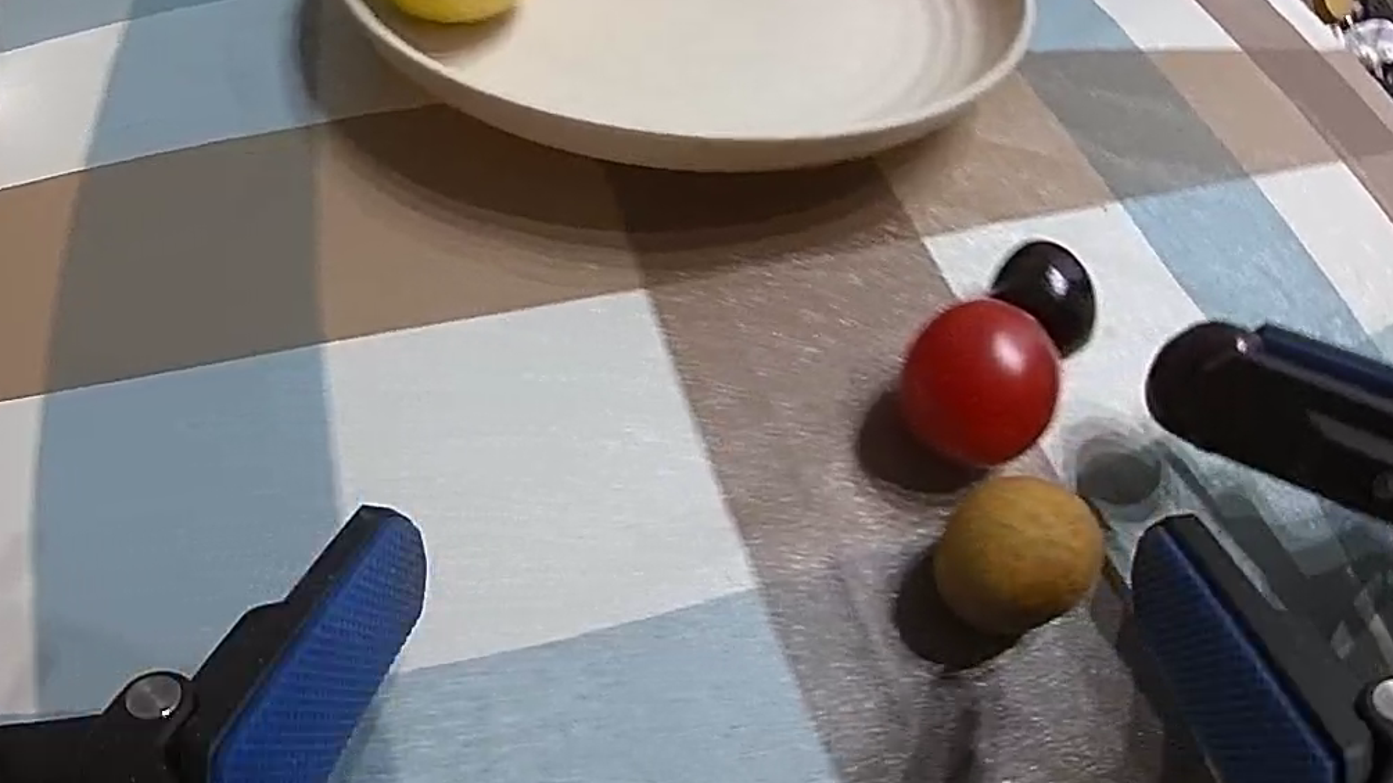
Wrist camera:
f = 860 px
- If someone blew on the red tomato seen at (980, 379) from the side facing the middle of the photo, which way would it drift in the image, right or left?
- right
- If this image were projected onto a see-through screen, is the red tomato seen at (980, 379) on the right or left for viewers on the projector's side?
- right
